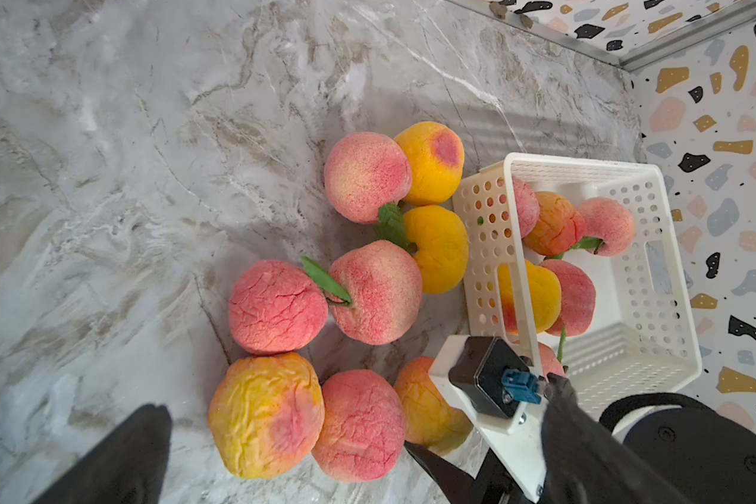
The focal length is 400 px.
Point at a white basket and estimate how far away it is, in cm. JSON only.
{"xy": [638, 352], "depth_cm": 58.9}
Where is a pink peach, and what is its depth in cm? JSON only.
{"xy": [369, 166], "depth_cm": 30.0}
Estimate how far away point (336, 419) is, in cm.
26.9
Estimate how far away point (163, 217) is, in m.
0.278
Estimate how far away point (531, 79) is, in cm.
56.3
